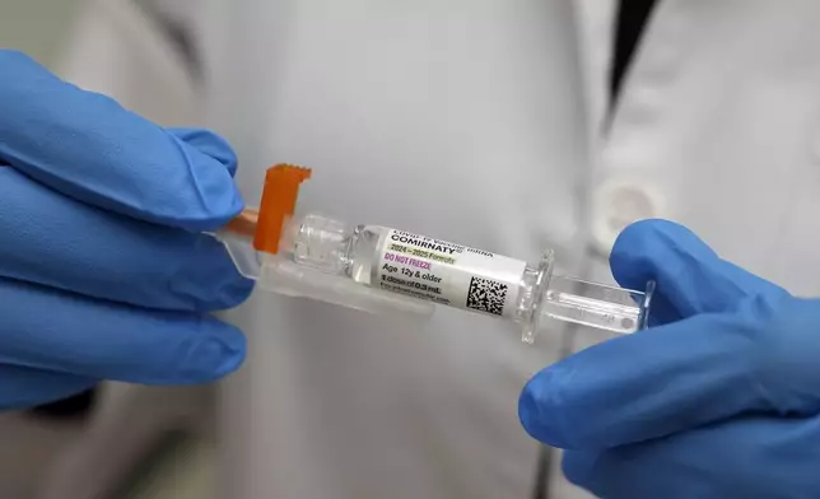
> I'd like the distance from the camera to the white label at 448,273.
About 31.1 centimeters.
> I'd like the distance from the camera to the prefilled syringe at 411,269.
About 31.4 centimeters.
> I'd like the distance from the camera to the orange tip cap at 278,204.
About 32.3 centimeters.
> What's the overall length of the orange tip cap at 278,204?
Roughly 1.9 centimeters.
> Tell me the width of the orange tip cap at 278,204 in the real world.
My estimate is 0.7 centimeters.
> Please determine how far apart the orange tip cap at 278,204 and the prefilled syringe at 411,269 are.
Estimated: 3.3 centimeters.
